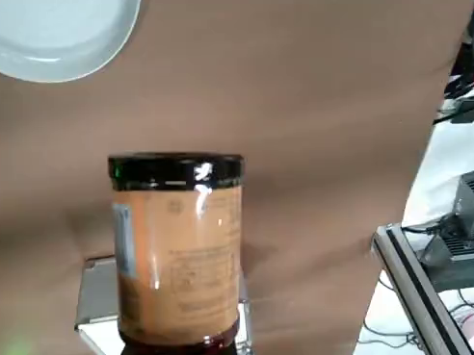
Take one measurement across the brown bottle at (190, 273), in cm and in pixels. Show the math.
Physical size ≈ 3.8 cm
Edge pixels: (118, 273), (238, 273)
Apparent size = 238 - 118 = 120 px
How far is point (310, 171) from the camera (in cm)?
50.4
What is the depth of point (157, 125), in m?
0.425
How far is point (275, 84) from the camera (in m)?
0.401
